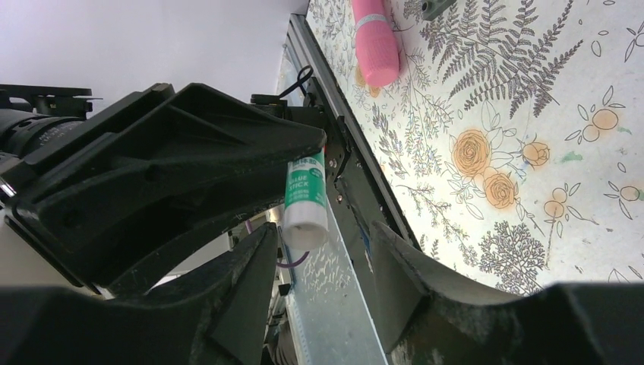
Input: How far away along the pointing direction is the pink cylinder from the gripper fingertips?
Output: 24.4 centimetres
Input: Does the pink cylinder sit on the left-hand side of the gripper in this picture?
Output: no
